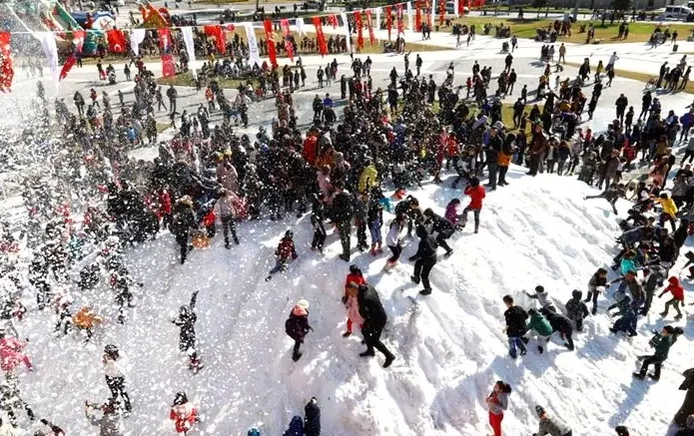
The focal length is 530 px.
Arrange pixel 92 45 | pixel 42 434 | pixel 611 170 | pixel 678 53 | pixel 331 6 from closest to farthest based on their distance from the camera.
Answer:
pixel 42 434 < pixel 611 170 < pixel 92 45 < pixel 678 53 < pixel 331 6

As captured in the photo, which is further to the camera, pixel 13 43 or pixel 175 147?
pixel 13 43

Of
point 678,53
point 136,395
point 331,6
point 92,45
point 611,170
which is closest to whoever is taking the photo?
point 136,395

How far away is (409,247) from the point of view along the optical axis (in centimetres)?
1143

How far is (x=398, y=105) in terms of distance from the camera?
23.9 m

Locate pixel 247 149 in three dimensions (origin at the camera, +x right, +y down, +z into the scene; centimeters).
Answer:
(-286, -196, 1474)

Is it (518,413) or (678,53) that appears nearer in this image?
(518,413)

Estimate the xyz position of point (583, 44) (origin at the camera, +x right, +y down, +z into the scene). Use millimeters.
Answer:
(18537, -13840, 43303)

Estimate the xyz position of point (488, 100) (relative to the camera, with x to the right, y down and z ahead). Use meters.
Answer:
(6.67, -5.68, 25.90)

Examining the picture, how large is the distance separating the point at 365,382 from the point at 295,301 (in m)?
2.20

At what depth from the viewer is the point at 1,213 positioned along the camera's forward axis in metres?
15.7

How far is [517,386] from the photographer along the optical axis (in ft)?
31.3

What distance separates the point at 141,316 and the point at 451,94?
13.7 meters

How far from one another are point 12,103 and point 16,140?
8473mm

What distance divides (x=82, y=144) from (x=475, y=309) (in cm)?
1610

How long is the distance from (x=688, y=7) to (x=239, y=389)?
7216cm

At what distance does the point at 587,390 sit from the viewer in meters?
9.85

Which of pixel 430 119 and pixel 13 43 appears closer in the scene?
pixel 430 119

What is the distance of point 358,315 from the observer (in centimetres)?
925

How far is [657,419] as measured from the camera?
9.46 m

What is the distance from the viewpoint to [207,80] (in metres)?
30.9

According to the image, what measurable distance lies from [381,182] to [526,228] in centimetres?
362

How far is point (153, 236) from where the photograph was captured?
12887 millimetres
